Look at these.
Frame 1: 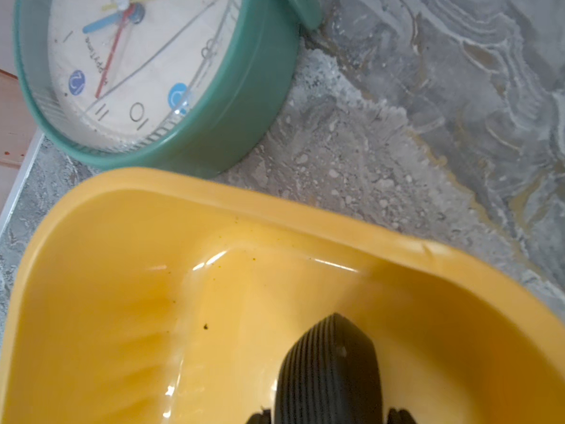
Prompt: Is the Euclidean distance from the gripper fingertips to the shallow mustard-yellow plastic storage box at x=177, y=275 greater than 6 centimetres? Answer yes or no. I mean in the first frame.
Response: Yes.

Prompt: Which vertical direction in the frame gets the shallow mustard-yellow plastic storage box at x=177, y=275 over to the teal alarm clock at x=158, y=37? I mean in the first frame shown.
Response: up

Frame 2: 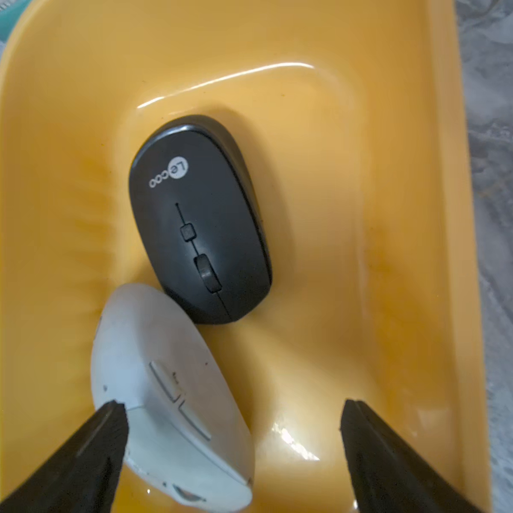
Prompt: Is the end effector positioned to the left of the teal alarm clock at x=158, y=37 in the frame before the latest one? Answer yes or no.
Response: No.

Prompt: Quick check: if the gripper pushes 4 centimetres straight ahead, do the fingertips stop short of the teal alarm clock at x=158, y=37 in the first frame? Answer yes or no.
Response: Yes.

